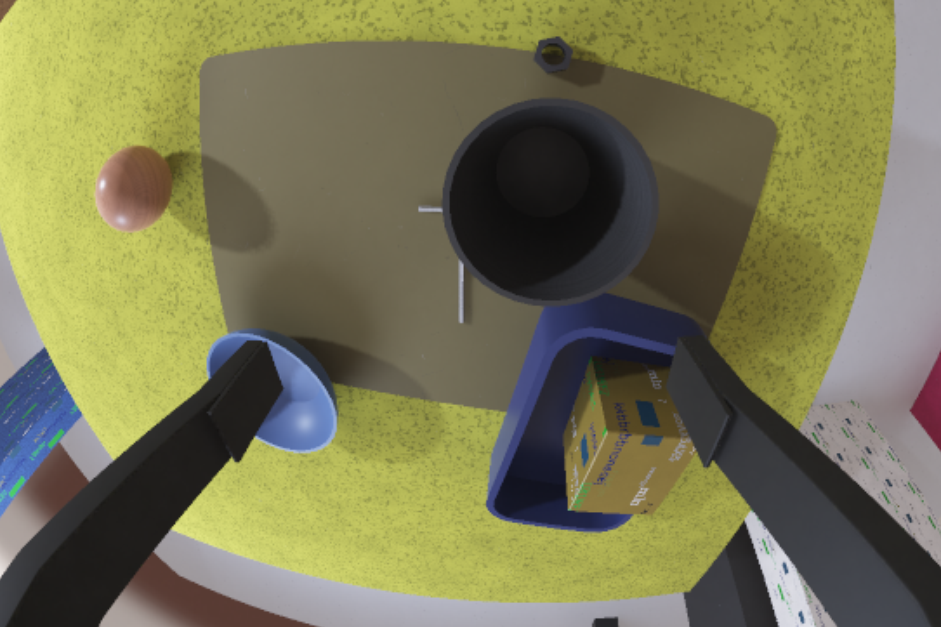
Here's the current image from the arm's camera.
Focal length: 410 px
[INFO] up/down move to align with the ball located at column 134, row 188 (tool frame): up 41mm
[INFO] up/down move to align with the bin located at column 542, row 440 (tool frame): down 199mm
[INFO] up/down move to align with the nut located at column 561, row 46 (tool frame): up 95mm
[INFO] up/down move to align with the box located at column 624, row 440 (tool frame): down 116mm
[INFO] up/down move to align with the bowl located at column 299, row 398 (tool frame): down 169mm
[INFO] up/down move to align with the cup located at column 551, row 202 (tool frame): up 2mm
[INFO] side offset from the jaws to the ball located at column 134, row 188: left 241mm
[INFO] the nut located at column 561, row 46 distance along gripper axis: 154mm
